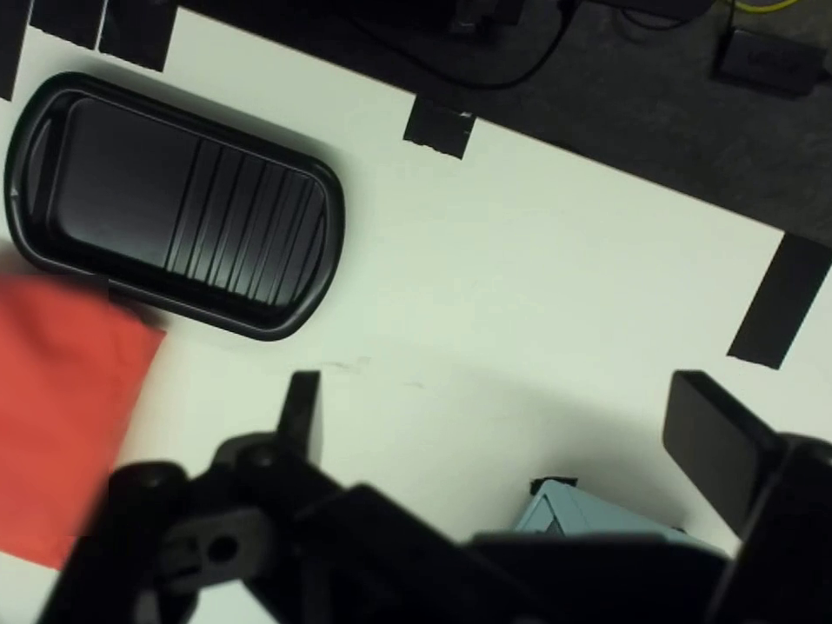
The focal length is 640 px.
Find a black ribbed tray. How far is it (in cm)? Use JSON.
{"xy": [164, 202], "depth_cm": 50.4}
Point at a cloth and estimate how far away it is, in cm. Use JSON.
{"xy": [13, 418], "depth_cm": 50.4}
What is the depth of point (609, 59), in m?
1.22
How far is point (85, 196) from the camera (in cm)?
50.3
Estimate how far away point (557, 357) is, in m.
0.55
